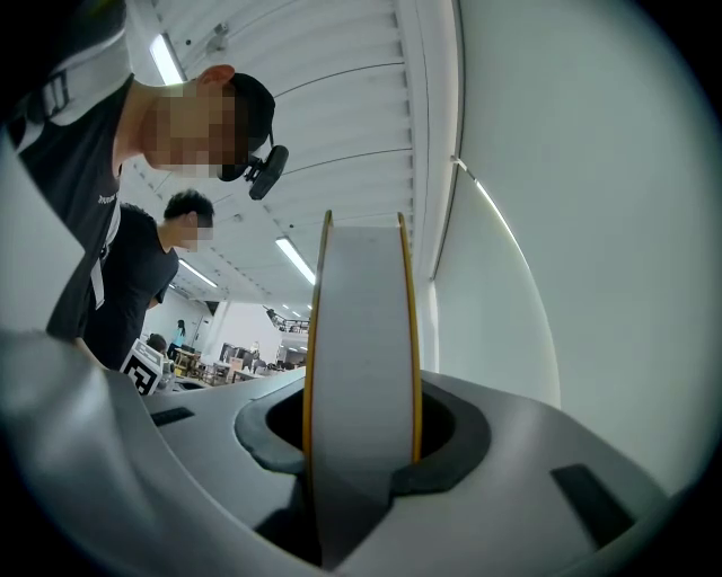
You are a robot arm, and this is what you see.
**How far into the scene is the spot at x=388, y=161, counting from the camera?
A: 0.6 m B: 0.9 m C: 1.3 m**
C

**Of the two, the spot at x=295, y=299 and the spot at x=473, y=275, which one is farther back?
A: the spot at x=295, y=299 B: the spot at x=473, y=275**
A

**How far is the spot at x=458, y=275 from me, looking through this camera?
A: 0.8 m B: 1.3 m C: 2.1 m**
B

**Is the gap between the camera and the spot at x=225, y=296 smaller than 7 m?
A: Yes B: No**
A

